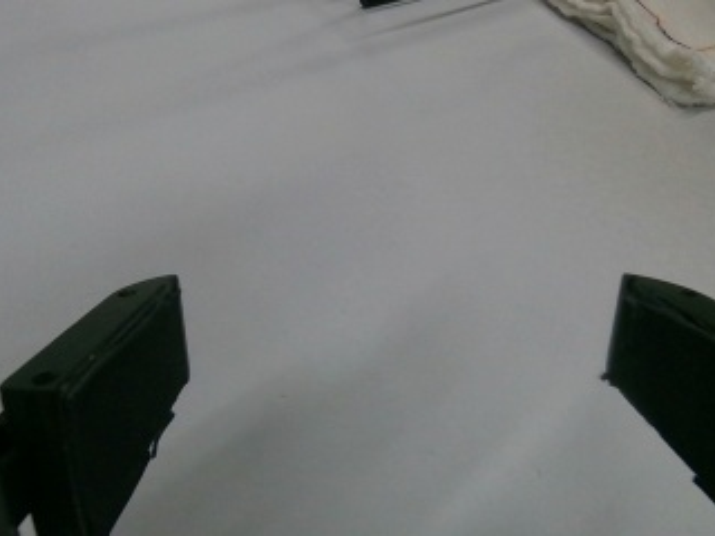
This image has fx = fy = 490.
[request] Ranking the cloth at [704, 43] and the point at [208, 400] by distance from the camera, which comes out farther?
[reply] The cloth at [704, 43].
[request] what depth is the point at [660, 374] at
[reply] 8.0 cm.
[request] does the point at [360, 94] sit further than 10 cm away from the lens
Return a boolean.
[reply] True
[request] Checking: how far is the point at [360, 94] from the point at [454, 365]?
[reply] 13.7 cm.
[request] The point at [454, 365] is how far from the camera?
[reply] 14.5 cm.
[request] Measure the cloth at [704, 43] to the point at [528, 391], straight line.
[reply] 26.1 cm.
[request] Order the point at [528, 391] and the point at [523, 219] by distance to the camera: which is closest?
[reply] The point at [528, 391].
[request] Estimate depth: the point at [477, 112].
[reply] 22.8 cm.
